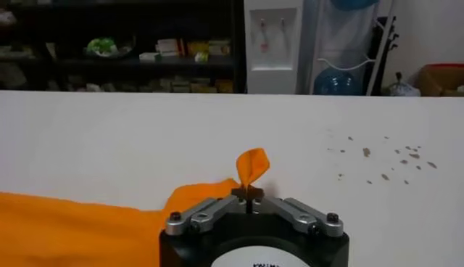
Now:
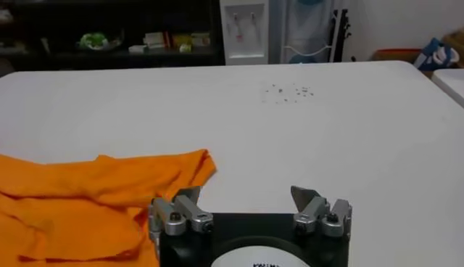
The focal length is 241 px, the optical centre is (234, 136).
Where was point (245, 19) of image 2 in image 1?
[273, 26]
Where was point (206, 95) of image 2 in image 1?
[235, 152]
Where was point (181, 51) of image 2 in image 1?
[197, 60]
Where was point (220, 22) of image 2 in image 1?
[242, 28]
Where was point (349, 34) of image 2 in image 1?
[395, 46]
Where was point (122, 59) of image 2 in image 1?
[131, 67]
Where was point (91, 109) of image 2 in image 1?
[43, 167]
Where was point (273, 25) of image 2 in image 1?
[303, 34]
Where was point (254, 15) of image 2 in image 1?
[284, 21]
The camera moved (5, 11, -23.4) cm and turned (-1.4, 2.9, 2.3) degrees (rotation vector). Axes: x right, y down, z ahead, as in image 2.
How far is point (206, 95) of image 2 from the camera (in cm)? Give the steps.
In image 1: (235, 152)
Lens distortion: small
Corrected for the turn = (235, 152) rotated by (1.4, -2.9, -2.3) degrees = (223, 146)
Disparity in y = 146 - 95 = 51 px
Pixels from centre = 146 - 136 = 10 px
Depth = (focal length · move down - pixels from centre · move ahead) / disparity = (241 · 11 - 10 · (-23.4)) / 51 = (2651 - (-234)) / 51 = 2885 / 51 = 56.6 cm
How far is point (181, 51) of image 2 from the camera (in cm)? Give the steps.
In image 1: (197, 60)
Lens distortion: small
Corrected for the turn = (197, 60) rotated by (1.4, -2.9, -2.3) degrees = (181, 55)
Disparity in y = 55 - 51 = 4 px, too small to triangulate
Depth by eye ≈ 175.4 cm
